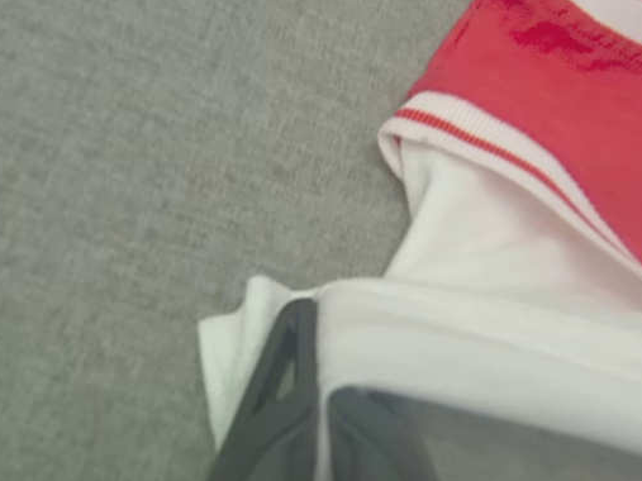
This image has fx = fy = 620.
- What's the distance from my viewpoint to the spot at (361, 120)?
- 14.8 cm.
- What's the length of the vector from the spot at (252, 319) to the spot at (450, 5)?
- 11.8 cm.
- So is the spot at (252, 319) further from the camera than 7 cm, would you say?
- Yes.
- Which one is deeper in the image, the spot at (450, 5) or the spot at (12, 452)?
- The spot at (450, 5).
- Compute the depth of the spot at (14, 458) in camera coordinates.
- 9.5 cm.
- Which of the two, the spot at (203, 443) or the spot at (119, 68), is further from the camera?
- The spot at (119, 68).
